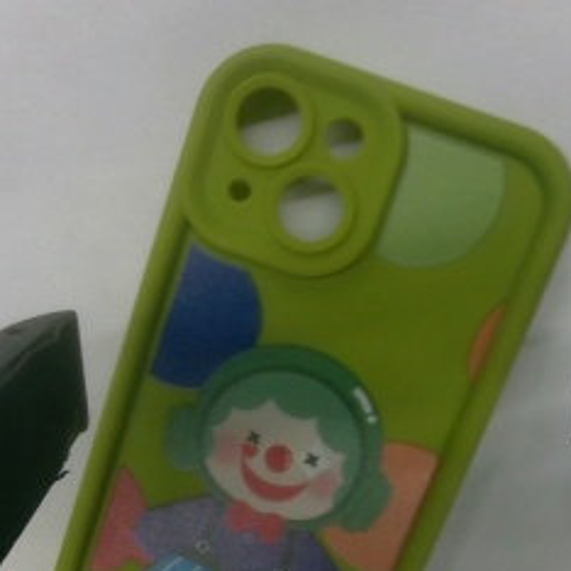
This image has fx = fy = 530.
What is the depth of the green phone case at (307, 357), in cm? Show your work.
True size ≈ 7.6 cm
Opposite edges: (137, 305), (490, 413)
Size in the image = √((490 − 137)² + (413 − 305)²) = 369 px
Distance = focal length × true size ÷ size in the image = 530 × 7.6 ÷ 369 = 10.9 cm
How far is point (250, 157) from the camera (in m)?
0.10
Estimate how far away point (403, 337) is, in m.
0.11
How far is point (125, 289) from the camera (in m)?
0.12
